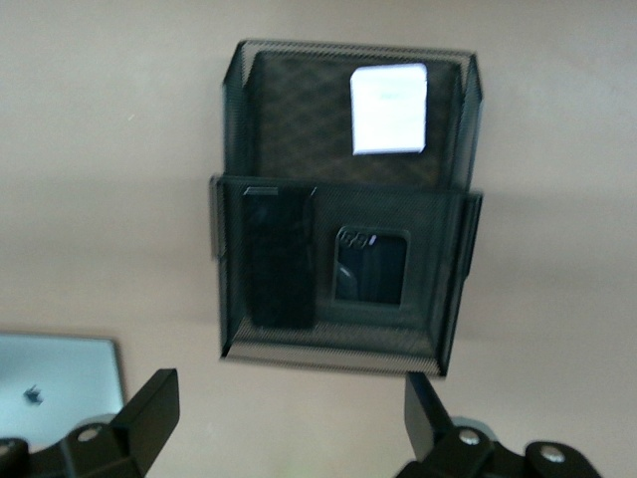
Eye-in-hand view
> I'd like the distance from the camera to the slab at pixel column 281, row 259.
41 centimetres.
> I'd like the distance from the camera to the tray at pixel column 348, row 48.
46 centimetres.
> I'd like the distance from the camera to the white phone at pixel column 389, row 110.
41 centimetres.
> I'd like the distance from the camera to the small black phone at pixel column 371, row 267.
40 centimetres.
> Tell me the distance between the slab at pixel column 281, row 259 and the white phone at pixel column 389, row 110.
19 centimetres.
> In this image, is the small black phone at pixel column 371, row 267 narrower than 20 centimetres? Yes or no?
Yes.
